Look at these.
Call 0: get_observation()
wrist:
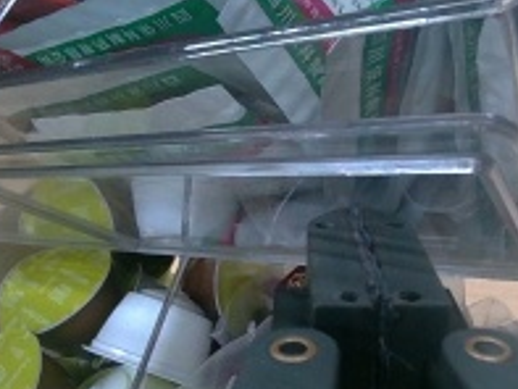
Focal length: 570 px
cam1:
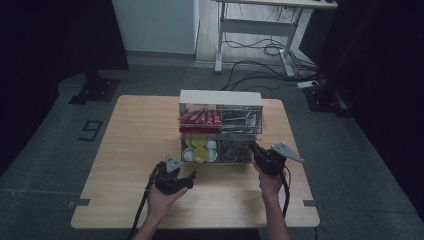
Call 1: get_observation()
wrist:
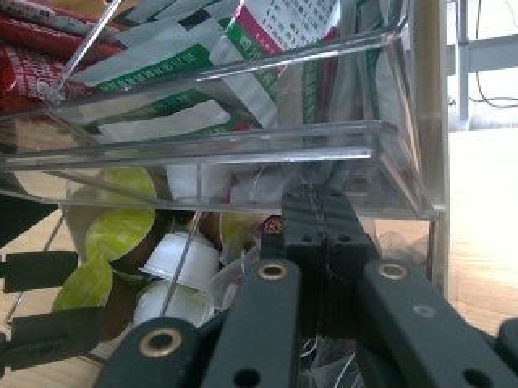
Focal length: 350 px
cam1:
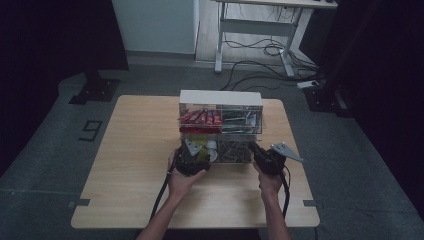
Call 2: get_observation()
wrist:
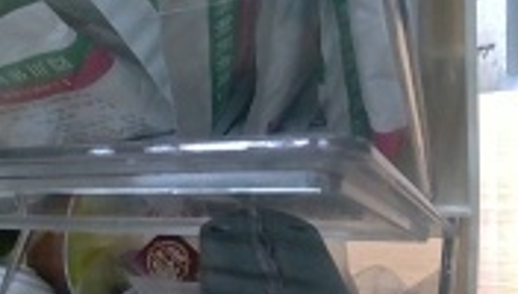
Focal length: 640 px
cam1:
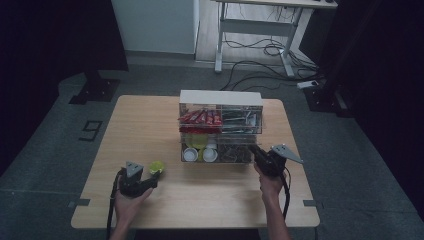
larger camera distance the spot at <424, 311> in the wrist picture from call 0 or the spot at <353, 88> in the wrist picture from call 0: The spot at <353, 88> in the wrist picture from call 0
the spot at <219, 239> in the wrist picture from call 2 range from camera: 10.9 cm
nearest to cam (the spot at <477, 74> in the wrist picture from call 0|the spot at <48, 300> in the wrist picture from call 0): The spot at <477, 74> in the wrist picture from call 0
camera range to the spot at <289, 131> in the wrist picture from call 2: 14.2 cm
